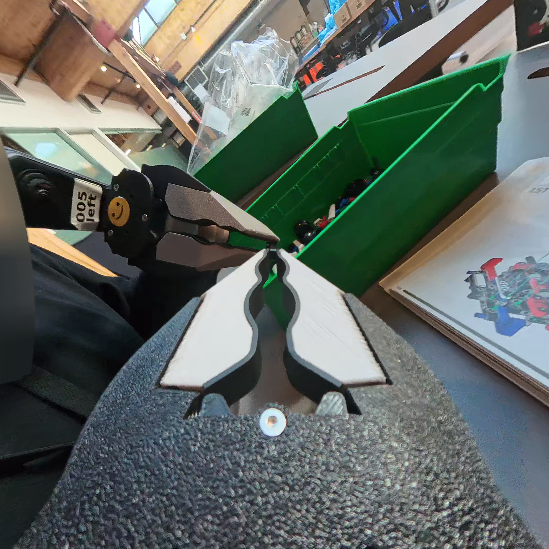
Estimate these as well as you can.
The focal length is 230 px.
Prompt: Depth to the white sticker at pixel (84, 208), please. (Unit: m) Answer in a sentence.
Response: The distance between the lens and the white sticker at pixel (84, 208) is 0.183 meters.

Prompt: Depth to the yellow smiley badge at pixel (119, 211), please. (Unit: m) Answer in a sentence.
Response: The distance between the lens and the yellow smiley badge at pixel (119, 211) is 0.199 meters.

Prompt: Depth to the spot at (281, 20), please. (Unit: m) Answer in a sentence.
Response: The distance between the lens and the spot at (281, 20) is 4.653 meters.

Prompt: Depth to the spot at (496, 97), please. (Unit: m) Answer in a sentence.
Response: The distance between the lens and the spot at (496, 97) is 0.199 meters.

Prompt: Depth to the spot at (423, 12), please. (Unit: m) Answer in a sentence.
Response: The distance between the lens and the spot at (423, 12) is 2.017 meters.

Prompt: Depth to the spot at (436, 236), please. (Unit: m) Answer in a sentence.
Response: The distance between the lens and the spot at (436, 236) is 0.243 meters.

